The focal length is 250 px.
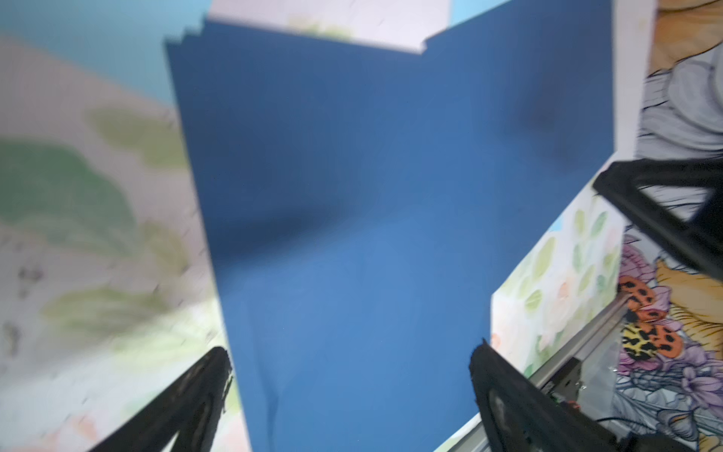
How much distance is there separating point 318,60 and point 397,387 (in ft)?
0.691

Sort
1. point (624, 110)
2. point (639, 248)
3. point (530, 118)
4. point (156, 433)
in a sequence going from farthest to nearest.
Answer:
point (639, 248), point (624, 110), point (530, 118), point (156, 433)

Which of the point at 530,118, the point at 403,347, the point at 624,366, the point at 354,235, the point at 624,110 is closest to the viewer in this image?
the point at 354,235

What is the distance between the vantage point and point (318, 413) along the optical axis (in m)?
0.159

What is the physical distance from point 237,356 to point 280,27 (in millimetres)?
152

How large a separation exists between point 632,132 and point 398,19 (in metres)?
0.436

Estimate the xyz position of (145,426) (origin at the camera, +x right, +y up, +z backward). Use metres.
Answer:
(-0.050, -0.047, -0.061)

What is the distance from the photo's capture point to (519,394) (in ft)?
0.231

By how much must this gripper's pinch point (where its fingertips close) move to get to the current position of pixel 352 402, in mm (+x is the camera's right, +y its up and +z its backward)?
(-1, -66, -76)

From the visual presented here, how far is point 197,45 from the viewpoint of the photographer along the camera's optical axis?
0.104 metres

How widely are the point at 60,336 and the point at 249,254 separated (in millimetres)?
71

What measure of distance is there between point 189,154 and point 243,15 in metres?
0.062

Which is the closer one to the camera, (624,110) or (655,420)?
(624,110)

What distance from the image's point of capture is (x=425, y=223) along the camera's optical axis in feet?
0.594

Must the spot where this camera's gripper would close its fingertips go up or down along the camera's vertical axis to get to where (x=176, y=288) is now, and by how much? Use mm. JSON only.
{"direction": "up", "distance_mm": 22}

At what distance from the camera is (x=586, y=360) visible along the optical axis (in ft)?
1.301

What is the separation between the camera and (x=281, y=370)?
142mm

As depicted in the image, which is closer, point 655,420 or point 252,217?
point 252,217

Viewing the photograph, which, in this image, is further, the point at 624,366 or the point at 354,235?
the point at 624,366

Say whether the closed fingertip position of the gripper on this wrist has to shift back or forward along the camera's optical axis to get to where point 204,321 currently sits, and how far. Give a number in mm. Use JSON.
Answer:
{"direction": "forward", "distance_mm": 24}

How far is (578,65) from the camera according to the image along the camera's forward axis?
0.856ft

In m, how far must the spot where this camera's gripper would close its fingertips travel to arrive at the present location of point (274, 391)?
0.076

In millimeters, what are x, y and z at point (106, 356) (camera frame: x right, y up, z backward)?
(-101, -53, -103)

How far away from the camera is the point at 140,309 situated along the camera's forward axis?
10.7 cm

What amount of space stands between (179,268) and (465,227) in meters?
0.192

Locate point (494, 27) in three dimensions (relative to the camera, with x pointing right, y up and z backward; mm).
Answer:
(106, 135, -191)

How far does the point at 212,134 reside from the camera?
111mm
